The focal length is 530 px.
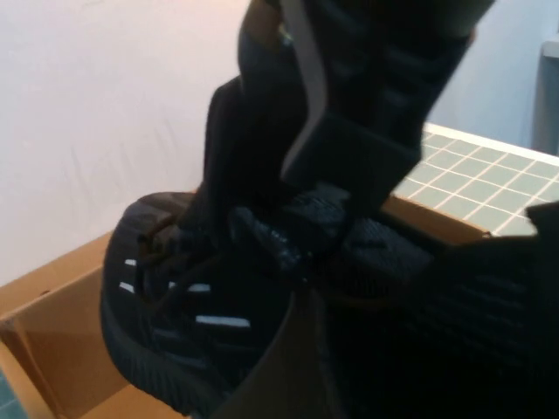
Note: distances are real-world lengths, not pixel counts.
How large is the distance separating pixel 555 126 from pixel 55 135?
1.202 m

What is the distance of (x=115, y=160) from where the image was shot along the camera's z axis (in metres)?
0.578

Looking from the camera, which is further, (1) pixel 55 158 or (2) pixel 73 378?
(1) pixel 55 158

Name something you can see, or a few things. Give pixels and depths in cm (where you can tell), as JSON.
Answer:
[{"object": "shoe", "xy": [175, 298]}, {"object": "box", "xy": [44, 305], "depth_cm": 40.3}]

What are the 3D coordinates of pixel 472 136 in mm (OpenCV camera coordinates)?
(285, -116, 772)

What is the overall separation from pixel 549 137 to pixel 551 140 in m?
0.018

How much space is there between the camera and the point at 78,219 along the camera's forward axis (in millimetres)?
577

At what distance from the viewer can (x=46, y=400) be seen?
429 mm

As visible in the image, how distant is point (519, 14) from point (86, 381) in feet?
3.226

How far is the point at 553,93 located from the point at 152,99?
1.019 meters

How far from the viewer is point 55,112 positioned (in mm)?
515

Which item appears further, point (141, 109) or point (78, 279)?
point (141, 109)

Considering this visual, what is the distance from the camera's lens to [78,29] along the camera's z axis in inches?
19.75

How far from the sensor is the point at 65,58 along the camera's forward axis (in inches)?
19.78

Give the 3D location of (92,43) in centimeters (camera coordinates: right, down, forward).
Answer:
(-17.8, -16.8, 51.5)

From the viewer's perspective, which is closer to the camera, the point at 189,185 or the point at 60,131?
the point at 60,131

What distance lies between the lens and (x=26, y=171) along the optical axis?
518 millimetres

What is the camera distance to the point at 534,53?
1.100 meters
